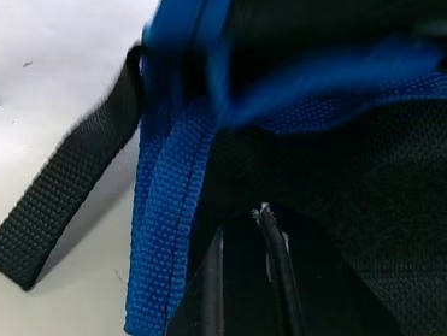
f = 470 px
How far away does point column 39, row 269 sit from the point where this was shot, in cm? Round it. Around 10 centimeters.
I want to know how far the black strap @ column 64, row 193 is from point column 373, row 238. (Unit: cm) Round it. Around 7 centimeters.
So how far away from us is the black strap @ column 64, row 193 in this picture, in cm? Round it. Around 10 centimeters.
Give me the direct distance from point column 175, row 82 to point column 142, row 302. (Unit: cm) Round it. Around 5 centimeters.
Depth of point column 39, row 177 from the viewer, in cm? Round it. Around 10 centimeters.
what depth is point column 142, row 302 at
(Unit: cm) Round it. Around 9 centimeters.
